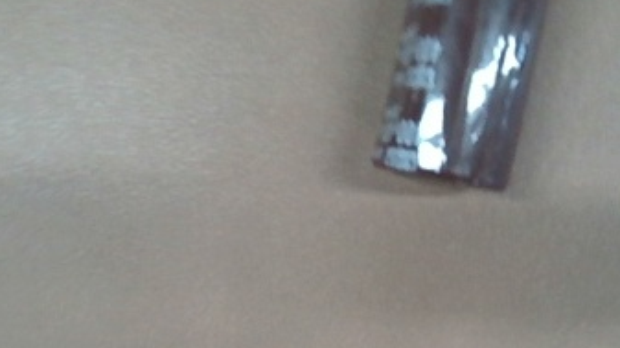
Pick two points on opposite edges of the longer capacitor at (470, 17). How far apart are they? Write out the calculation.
Actual size ≈ 2.7 cm
Opposite edges: (405, 5), (539, 31)
Size in the image = √((539 − 405)² + (31 − 5)²) = 136 px
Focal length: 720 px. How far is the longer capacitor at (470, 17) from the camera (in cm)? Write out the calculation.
Depth = focal length × actual size ÷ size in the image = 720 × 2.7 ÷ 136 = 14.3 cm
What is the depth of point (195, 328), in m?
0.179
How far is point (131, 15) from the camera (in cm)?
16.9
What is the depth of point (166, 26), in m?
0.169
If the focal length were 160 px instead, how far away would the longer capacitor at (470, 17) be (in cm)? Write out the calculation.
Depth = focal length × actual size ÷ size in the image = 160 × 2.7 ÷ 136 = 3.2 cm
